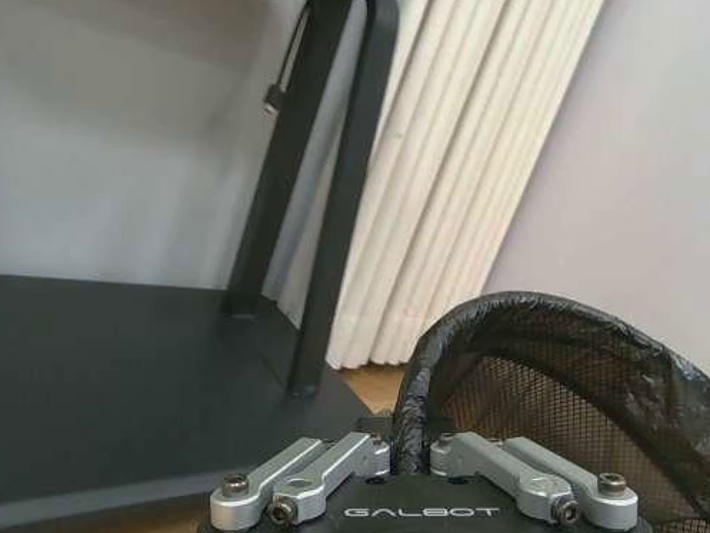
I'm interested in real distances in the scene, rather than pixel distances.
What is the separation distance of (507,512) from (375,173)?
751 mm

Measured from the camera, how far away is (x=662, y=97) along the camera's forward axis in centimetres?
87.9

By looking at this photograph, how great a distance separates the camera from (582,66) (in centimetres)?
99.5

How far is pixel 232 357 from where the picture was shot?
75.4 cm

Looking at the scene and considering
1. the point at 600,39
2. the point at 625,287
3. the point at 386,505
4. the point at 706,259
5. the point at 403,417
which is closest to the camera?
the point at 386,505

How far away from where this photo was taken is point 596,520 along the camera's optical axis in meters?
0.130

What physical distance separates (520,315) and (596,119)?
83.3 centimetres

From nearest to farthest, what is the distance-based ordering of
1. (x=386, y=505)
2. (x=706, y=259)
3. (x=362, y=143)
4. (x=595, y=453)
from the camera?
(x=386, y=505) < (x=595, y=453) < (x=362, y=143) < (x=706, y=259)

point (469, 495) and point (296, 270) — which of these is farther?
point (296, 270)

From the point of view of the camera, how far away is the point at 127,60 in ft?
2.486

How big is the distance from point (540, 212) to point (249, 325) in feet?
1.857

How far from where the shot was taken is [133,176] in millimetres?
824

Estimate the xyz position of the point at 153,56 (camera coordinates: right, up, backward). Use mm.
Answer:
(-268, 279, -772)

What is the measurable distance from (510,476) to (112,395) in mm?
554

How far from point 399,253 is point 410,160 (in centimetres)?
15.8

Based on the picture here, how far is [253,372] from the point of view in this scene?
2.423 ft

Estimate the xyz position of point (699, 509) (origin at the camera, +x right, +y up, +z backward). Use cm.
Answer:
(16.7, -11.8, -25.9)

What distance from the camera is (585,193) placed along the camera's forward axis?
967 mm

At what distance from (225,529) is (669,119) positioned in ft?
3.096

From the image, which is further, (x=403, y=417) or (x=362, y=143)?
(x=362, y=143)

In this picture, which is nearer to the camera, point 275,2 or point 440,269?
point 275,2

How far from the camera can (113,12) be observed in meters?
0.727

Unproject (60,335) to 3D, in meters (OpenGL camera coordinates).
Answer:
(-0.346, -0.081, -0.667)
